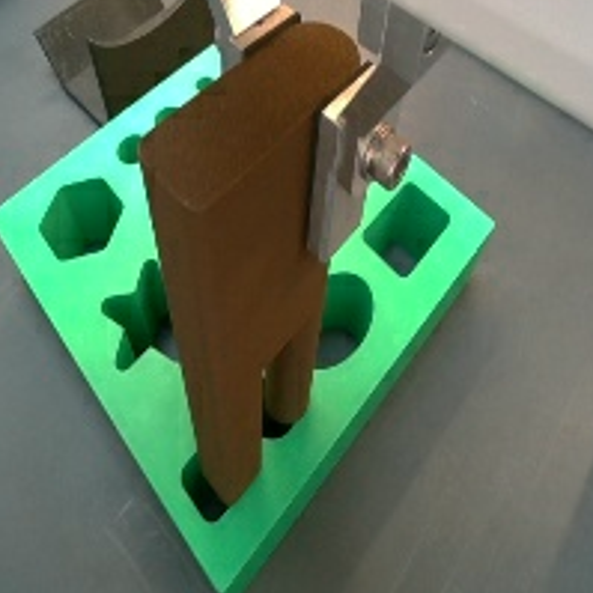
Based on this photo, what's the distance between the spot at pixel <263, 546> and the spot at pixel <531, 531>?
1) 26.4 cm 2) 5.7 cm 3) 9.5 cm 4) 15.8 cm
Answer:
4)
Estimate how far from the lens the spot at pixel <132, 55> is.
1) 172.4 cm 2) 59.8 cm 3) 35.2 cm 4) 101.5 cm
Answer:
3)
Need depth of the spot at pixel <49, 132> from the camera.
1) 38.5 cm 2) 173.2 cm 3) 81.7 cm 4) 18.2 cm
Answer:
1)
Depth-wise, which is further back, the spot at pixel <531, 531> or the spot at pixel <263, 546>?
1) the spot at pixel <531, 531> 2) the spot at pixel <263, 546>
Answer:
1)
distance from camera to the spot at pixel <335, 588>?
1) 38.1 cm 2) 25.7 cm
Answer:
2)
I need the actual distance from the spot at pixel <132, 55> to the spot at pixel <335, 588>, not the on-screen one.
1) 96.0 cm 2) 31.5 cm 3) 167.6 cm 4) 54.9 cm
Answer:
2)
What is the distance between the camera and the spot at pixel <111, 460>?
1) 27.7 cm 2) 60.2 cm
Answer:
1)
